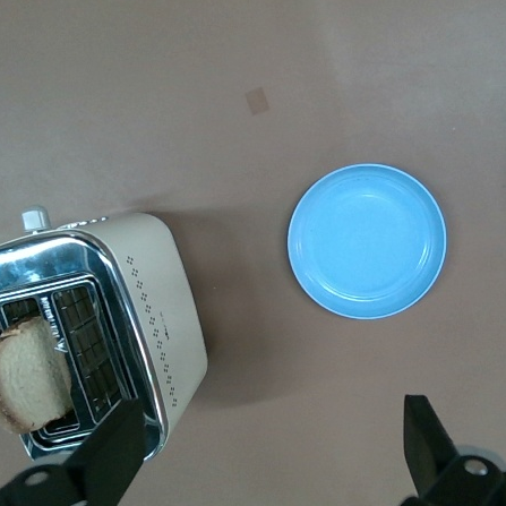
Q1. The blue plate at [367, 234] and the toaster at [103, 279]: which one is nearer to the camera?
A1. The toaster, I think.

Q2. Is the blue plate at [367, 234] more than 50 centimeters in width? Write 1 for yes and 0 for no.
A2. 0

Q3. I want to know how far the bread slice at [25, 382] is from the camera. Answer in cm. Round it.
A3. Roughly 40 centimeters.

